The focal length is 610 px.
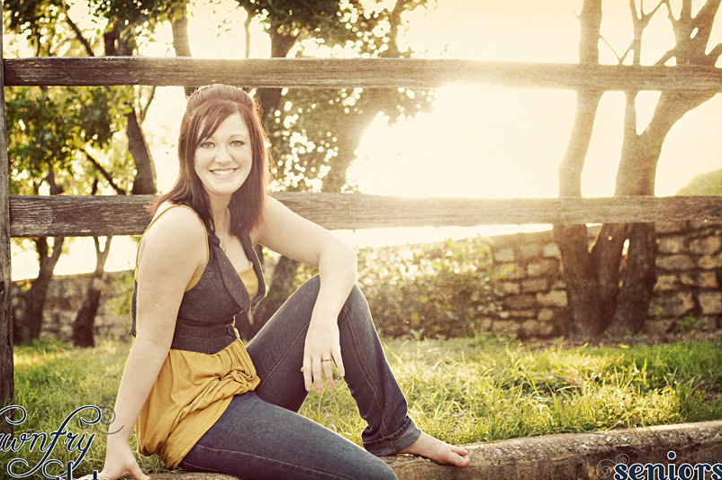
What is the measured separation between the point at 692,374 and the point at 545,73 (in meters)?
1.79

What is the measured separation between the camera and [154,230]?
1760mm

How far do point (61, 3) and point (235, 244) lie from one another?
4506 millimetres

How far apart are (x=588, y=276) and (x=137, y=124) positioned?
4.49 metres

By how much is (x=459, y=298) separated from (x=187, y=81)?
422cm

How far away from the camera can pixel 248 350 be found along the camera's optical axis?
6.90ft

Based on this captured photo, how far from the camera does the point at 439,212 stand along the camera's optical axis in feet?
8.85

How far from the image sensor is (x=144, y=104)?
7.44 meters

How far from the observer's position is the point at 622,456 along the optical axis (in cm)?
239

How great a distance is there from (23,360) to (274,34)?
3.42 metres

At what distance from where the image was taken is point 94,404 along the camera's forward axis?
288cm

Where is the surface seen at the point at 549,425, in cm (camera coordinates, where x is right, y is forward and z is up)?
(77, 251, -75)

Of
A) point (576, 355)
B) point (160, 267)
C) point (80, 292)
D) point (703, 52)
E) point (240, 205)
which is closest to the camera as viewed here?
point (160, 267)

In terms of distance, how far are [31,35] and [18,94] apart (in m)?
0.69

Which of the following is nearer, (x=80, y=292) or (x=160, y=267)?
(x=160, y=267)

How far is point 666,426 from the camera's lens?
99.2 inches

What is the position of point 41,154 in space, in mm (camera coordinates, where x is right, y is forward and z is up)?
(-3042, 5736, 815)

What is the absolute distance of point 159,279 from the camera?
5.66ft

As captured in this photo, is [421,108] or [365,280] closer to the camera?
[421,108]

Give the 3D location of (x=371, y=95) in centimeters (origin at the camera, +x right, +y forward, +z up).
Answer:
(8, 483, 114)

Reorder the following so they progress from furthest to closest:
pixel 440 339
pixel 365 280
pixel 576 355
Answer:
pixel 365 280 > pixel 440 339 > pixel 576 355

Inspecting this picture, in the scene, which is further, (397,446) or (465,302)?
(465,302)

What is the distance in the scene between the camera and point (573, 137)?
16.1 ft
